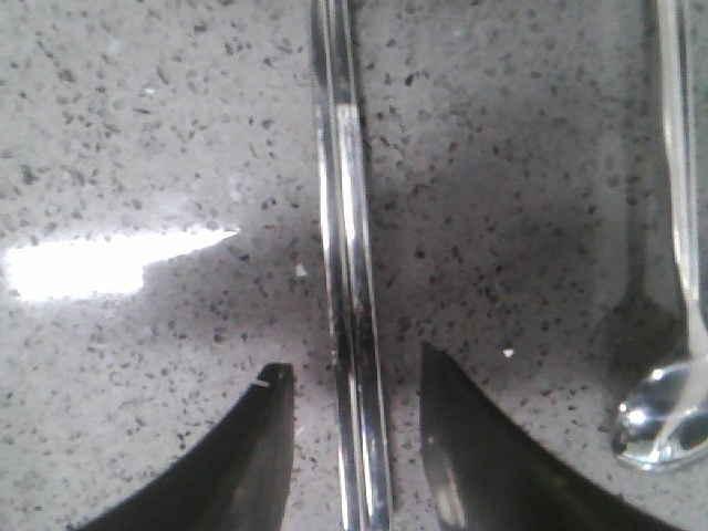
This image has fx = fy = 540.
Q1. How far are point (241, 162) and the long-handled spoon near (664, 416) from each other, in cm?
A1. about 12.5 cm

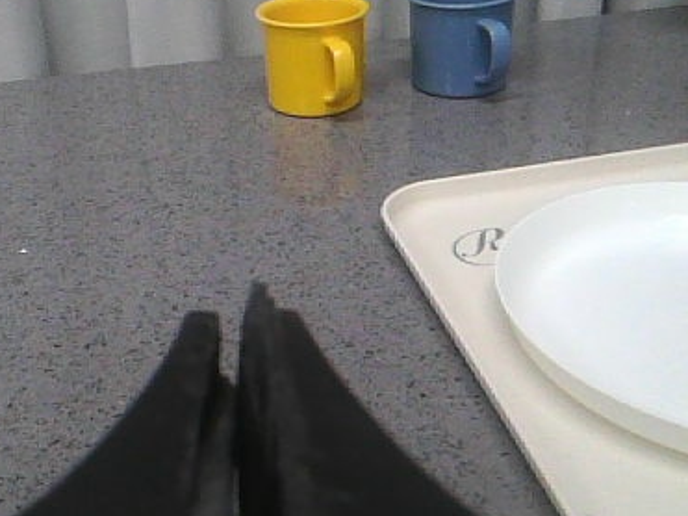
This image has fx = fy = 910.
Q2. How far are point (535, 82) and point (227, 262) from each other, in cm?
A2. about 31.3 cm

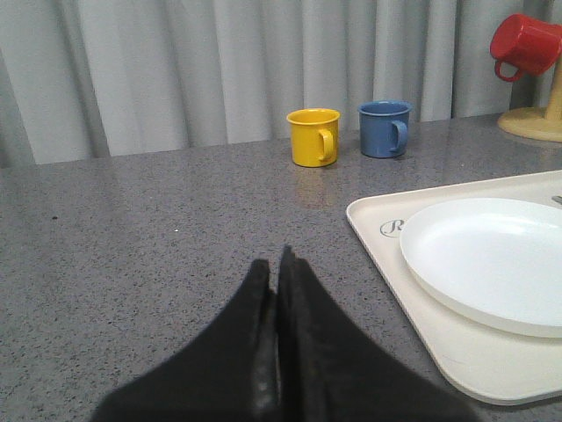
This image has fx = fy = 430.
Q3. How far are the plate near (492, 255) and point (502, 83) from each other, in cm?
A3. about 49.7 cm

